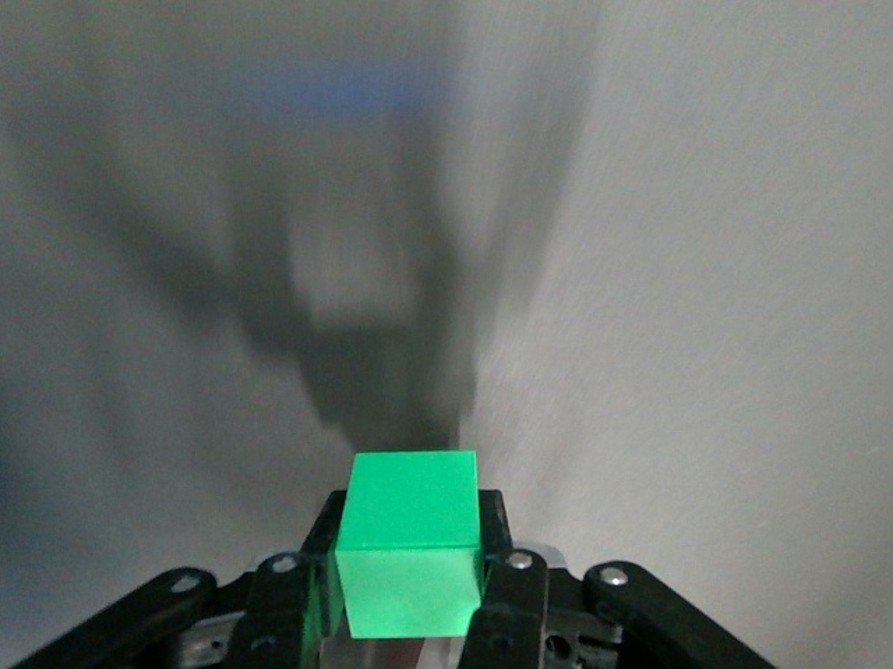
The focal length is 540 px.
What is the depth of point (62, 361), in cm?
16.4
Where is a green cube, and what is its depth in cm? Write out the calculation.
Position in the image: (408, 551)
Edge pixels: (408, 453), (408, 637)
Size in the image = 637 - 453 = 184 px
Real size ≈ 4.6 cm
Distance from the camera = focal length · real size / size in the image = 540 · 4.6 / 184 = 13.5 cm
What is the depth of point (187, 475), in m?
0.19
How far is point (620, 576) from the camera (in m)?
0.11
